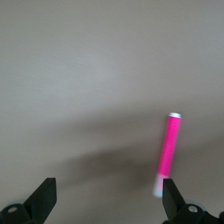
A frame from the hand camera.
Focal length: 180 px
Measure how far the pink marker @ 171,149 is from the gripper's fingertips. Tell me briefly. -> Close to 0.149 m.
